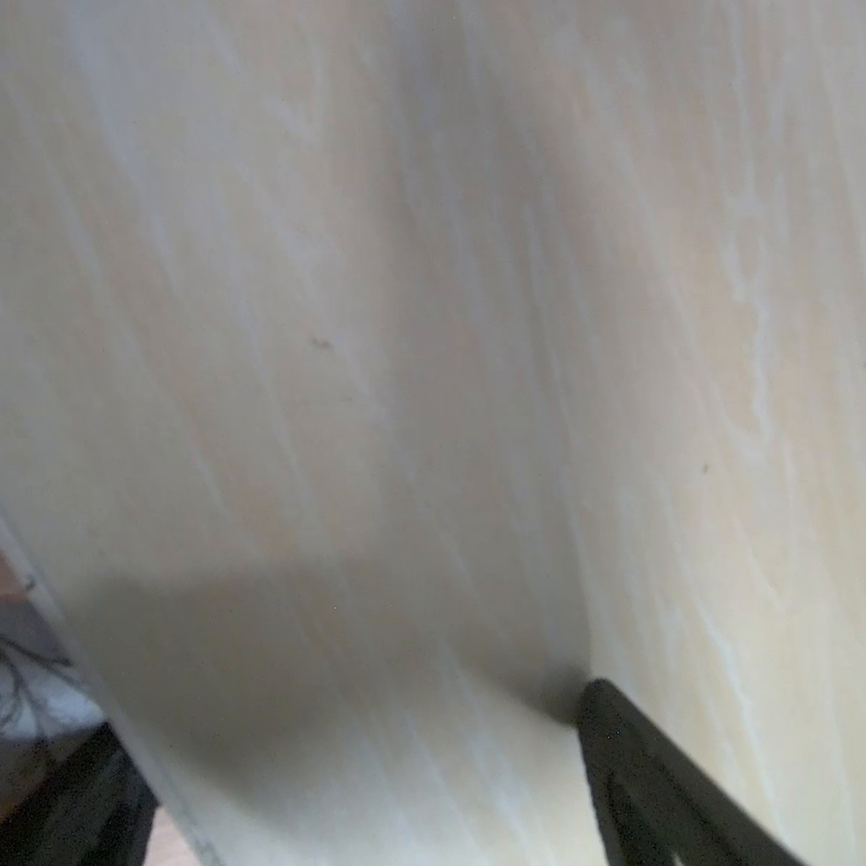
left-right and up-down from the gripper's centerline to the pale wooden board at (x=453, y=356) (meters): right 0.01, up 0.06
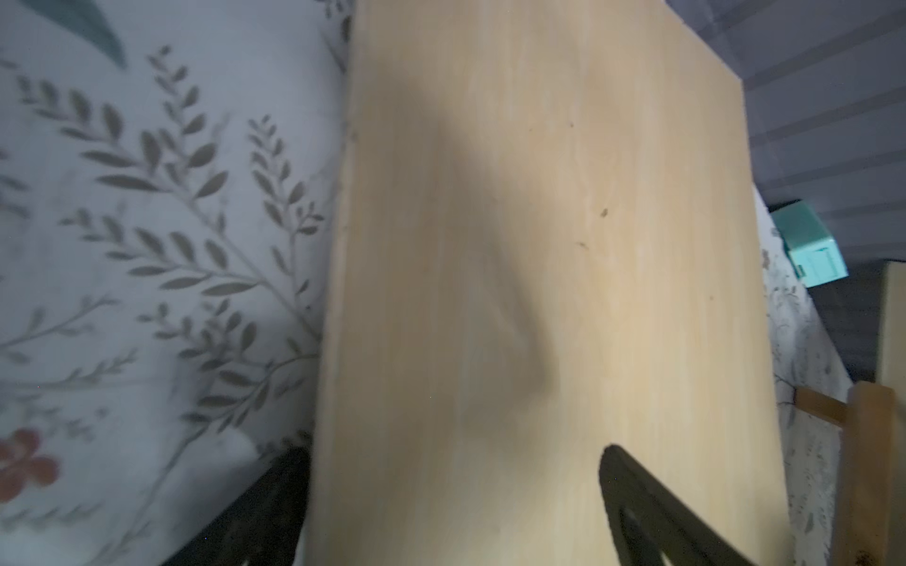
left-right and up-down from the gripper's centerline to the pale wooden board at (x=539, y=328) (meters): right 0.03, up 0.02
